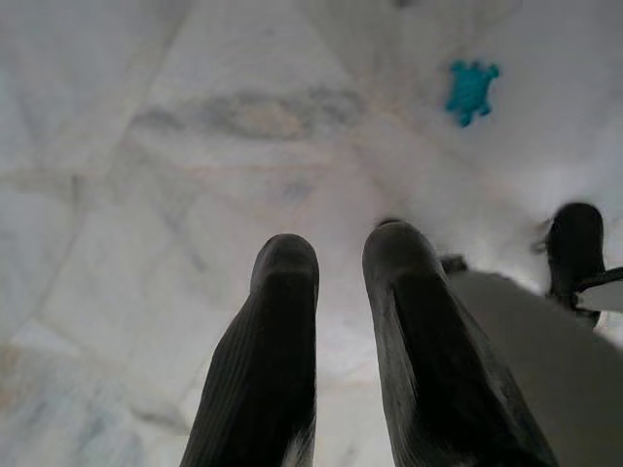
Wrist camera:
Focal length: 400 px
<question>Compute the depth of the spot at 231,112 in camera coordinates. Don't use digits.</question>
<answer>sixty-two centimetres</answer>
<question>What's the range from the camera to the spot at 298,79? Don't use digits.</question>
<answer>sixty centimetres</answer>
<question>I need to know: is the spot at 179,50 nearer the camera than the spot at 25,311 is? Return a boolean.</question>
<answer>true</answer>
